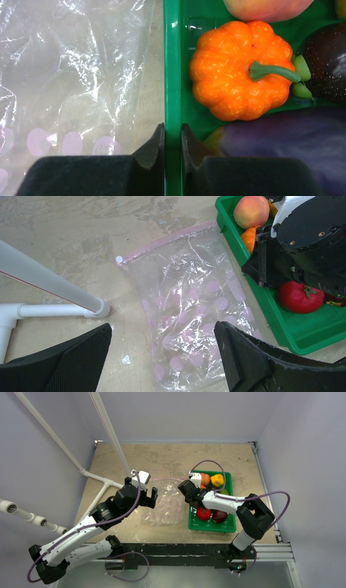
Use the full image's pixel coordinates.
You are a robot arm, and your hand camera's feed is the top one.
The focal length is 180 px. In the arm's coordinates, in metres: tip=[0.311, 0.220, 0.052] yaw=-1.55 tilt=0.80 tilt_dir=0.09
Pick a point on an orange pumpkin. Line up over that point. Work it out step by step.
Orange pumpkin: at (239, 69)
Where the gripper would land: (174, 131)
Error right in the image ≈ 0.048 m
Error up in the image ≈ 0.049 m
Image right, in the arm's axes = (cos(yaw), sin(yaw)) = (cos(-1.55), sin(-1.55)) = (0.021, -1.000)
Image up, in the arm's axes = (-sin(yaw), cos(yaw)) = (1.000, 0.021)
Move = error right × image right + error up × image up = 0.048 × (0.021, -1.000) + 0.049 × (1.000, 0.021) = (0.050, -0.047) m
Goal = tip + move = (0.311, 0.220) + (0.050, -0.047) = (0.361, 0.173) m
Length of the move = √(0.050² + (-0.047)²) = 0.069 m
Lined up before moving (within 0.02 m)? 0.069 ≥ 0.02, so no
